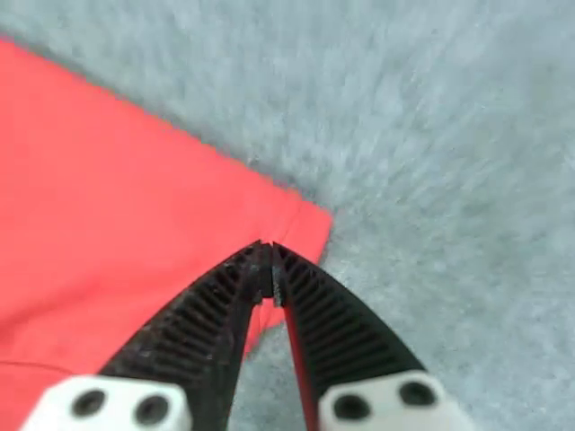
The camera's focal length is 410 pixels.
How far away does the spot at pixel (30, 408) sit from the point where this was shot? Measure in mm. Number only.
211
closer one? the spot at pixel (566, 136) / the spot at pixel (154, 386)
spot at pixel (154, 386)
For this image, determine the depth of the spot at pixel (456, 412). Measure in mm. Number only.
71
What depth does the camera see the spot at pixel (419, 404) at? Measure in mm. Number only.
75
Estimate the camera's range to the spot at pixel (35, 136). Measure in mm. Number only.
185
